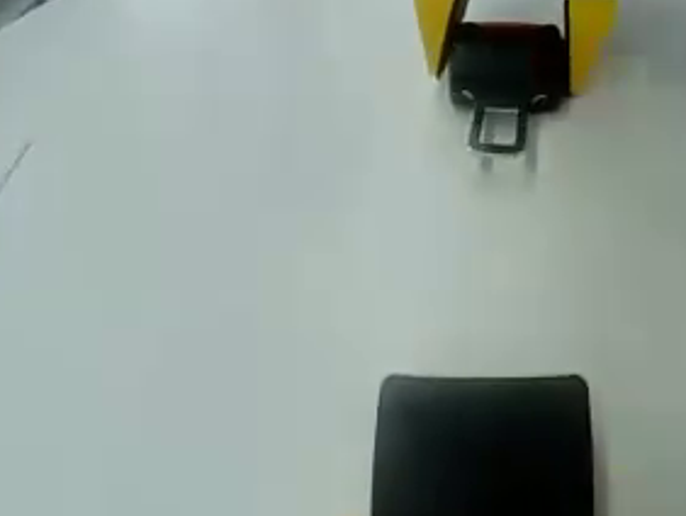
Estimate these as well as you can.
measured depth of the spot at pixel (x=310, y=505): 5.4 inches.
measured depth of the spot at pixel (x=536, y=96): 7.9 inches.
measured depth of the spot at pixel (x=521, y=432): 3.8 inches.
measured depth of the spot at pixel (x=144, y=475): 6.2 inches.
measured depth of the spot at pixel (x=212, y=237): 8.4 inches.
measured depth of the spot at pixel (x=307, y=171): 8.7 inches.
